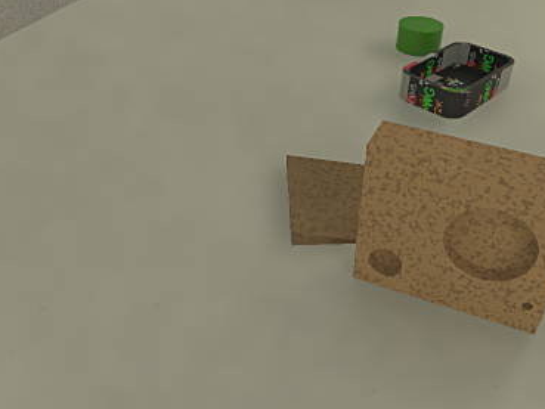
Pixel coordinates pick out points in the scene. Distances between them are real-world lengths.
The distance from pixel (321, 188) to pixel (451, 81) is 8.4 in.
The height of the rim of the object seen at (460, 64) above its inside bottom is 0.8 in.
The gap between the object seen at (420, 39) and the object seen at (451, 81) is 1.1 in.
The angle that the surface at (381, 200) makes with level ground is 90°.
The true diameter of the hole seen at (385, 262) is 0.7 in.
